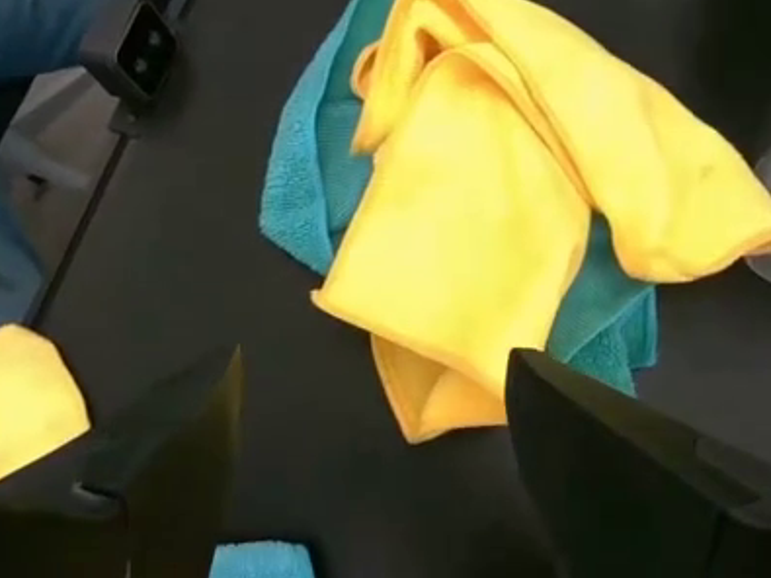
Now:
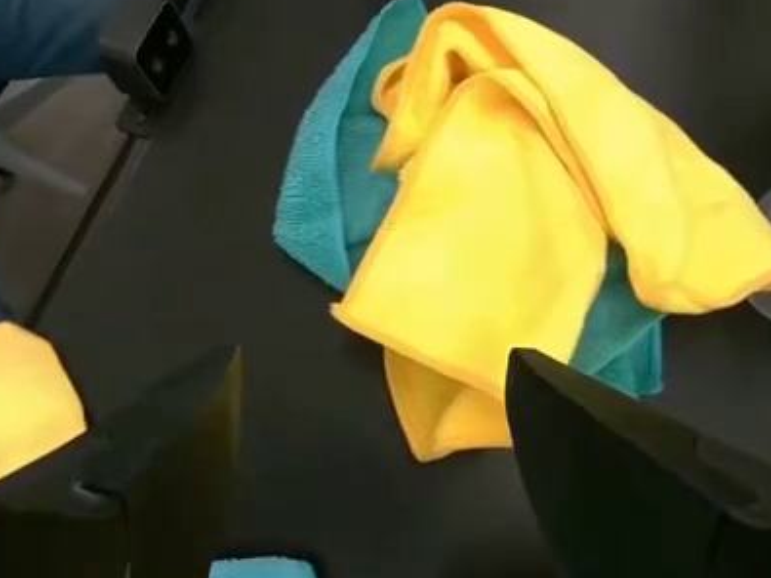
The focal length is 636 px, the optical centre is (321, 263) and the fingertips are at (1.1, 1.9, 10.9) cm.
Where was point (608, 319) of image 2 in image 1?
[596, 289]
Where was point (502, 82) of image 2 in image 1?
[473, 58]
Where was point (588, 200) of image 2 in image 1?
[567, 172]
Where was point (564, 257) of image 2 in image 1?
[541, 231]
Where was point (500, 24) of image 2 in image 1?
out of view
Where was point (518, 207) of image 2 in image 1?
[493, 184]
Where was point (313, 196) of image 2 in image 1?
[295, 184]
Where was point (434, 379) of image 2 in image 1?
[418, 363]
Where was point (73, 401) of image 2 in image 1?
[77, 399]
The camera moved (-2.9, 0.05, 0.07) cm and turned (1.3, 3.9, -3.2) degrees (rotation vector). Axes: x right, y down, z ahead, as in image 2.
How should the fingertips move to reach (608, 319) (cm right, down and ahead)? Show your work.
In image 1: (596, 289)
Lens distortion: small
Corrected for the turn = (596, 289) rotated by (-1.3, -3.9, 3.2) degrees = (544, 316)
Parallax in x = 544 − 608 = -64 px
Pixels from centre = 544 − 321 = 223 px
Depth = (focal length × move right − pixels from centre × move ahead) ÷ parallax = (636 × (-2.9) − 223 × 0.07) ÷ (-64) = (-1844.4 − 15.61) ÷ (-64) = -1860.01 ÷ (-64) = 29.1 cm
Right of the camera = (x − centre x) × depth ÷ focal length = (608 − 321) × 29.1 ÷ 636 = 13.1 cm
Down from the camera = (y − centre y) × depth ÷ focal length = (319 − 263) × 29.1 ÷ 636 = 2.6 cm
Offset = (right, down, depth) − fingertips = (13.1, 2.6, 29.1) − (1.1, 1.9, 10.9) = (12.0, 0.7, 18.2) cm
Between the fingers? no
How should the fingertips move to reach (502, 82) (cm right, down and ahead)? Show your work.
In image 1: (473, 58)
Lens distortion: small
Corrected for the turn = (473, 58) rotated by (-1.3, -3.9, 3.2) degrees = (438, 84)
Parallax in x = 438 − 502 = -64 px
Pixels from centre = 438 − 321 = 117 px
Depth = (focal length × move right − pixels from centre × move ahead) ÷ parallax = (636 × (-2.9) − 117 × 0.07) ÷ (-64) = (-1844.4 − 8.19) ÷ (-64) = -1852.59 ÷ (-64) = 28.9 cm
Right of the camera = (x − centre x) × depth ÷ focal length = (502 − 321) × 28.9 ÷ 636 = 8.2 cm
Down from the camera = (y − centre y) × depth ÷ focal length = (82 − 263) × 28.9 ÷ 636 = -8.2 cm
Offset = (right, down, depth) − fingertips = (8.2, -8.2, 28.9) − (1.1, 1.9, 10.9) = (7.1, -10.1, 18.0) cm
Between the fingers? no
